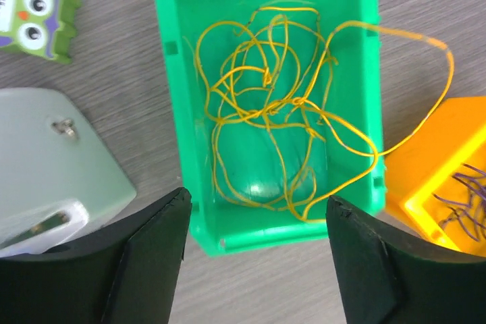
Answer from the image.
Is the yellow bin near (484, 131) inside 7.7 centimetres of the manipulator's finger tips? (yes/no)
No.
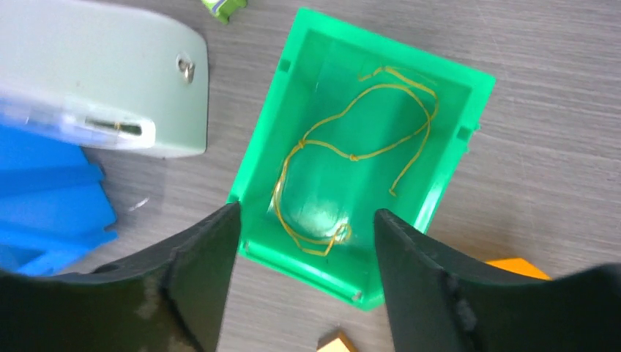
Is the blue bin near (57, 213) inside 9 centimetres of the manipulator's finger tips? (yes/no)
No.
